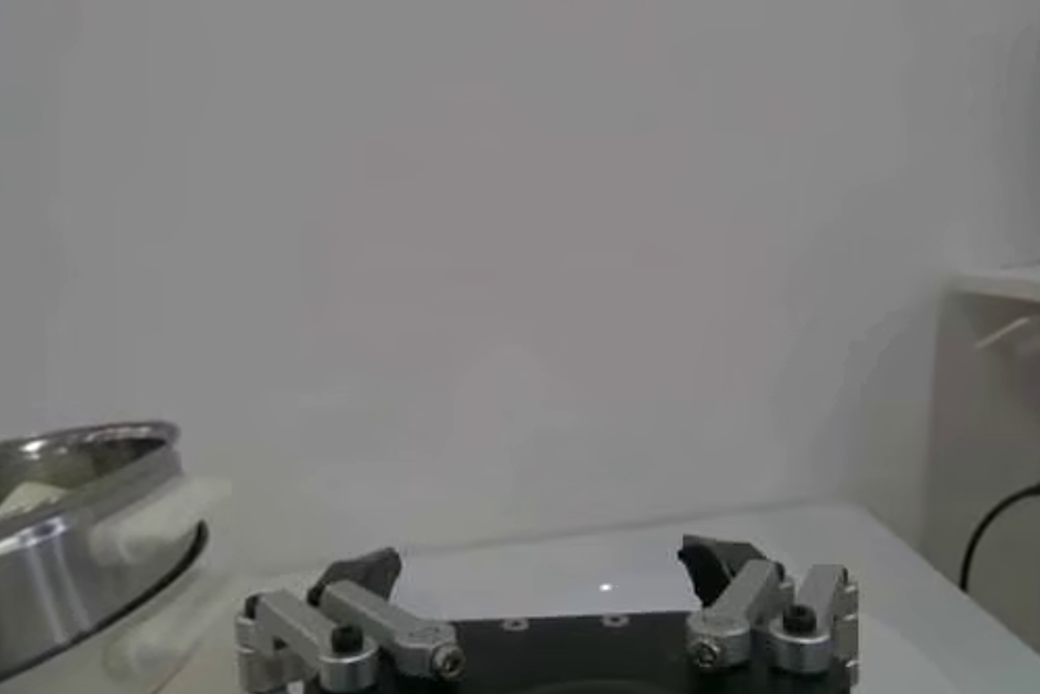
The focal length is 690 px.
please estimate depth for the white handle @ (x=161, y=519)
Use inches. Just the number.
15.2
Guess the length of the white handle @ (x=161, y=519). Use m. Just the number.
0.094
